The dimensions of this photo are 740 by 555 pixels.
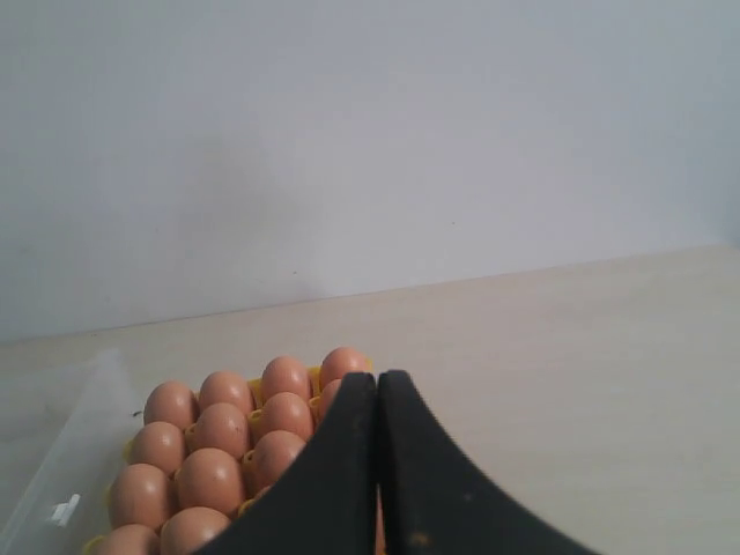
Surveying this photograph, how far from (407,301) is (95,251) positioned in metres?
0.388

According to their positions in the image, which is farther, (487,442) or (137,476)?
(487,442)

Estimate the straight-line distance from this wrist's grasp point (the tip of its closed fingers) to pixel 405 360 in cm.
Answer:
46.3

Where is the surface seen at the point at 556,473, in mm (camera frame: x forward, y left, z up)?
(413, -135, -157)

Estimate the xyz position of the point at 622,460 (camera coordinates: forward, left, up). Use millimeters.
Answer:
(416, -184, -148)

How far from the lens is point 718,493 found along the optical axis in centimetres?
37.8

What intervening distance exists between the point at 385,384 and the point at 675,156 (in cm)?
67.1

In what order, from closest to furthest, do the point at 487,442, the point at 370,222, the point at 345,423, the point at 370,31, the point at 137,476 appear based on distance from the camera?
the point at 345,423
the point at 137,476
the point at 487,442
the point at 370,31
the point at 370,222

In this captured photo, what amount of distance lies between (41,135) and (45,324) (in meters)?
0.252

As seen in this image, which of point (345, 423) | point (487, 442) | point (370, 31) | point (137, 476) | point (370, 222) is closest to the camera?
point (345, 423)

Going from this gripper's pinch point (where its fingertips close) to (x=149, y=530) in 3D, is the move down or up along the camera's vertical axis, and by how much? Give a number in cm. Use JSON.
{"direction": "down", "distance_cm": 13.0}

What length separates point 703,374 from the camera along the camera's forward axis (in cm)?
49.2

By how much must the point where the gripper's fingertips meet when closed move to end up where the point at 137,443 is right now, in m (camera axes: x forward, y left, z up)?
(0.278, 0.162, -0.096)

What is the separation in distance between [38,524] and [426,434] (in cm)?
36.8

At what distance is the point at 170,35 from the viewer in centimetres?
59.8

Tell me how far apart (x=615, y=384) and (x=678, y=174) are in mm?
310

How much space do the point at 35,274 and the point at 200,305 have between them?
203 millimetres

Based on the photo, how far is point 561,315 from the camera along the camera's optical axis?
61.3cm

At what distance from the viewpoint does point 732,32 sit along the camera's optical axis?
0.603 m

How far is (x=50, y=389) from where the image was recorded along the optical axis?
0.531 meters

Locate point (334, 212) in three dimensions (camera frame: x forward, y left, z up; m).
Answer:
(0.689, 0.041, 0.053)

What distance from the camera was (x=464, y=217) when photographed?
69.4 centimetres

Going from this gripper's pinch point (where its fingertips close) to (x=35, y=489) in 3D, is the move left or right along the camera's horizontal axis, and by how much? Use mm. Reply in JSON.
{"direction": "left", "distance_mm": 210}

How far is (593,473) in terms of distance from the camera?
40.8cm

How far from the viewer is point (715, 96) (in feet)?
2.075

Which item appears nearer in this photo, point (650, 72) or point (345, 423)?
point (345, 423)

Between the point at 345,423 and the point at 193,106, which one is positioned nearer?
the point at 345,423
